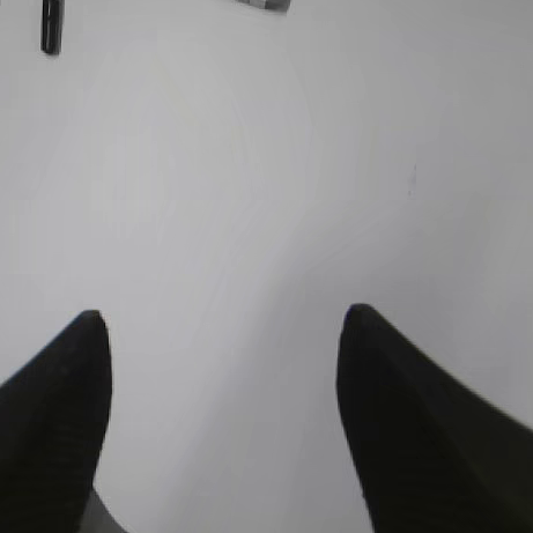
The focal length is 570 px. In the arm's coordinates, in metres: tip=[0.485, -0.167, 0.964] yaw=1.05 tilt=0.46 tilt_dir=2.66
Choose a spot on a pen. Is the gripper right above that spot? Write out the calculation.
Pen: at (47, 42)
Where the gripper would land: (228, 294)
Error right in the picture ~ -0.096 m
Error up in the picture ~ 0.135 m
Picture right, in the arm's axes = (cos(yaw), sin(yaw)) = (cos(1.05), sin(1.05)) = (0.498, 0.867)
Picture up, in the arm's axes = (-sin(yaw), cos(yaw)) = (-0.867, 0.498)
Move = error right * picture right + error up * picture up = -0.096 * (0.498, 0.867) + 0.135 * (-0.867, 0.498) = (-0.165, -0.016) m
New position = tip + move = (0.485, -0.167) + (-0.165, -0.016) = (0.320, -0.183) m
Length of the move = sqrt((-0.165)**2 + (-0.016)**2) = 0.166 m
Lined up (within 0.02 m)? 0.166 >= 0.02, so no
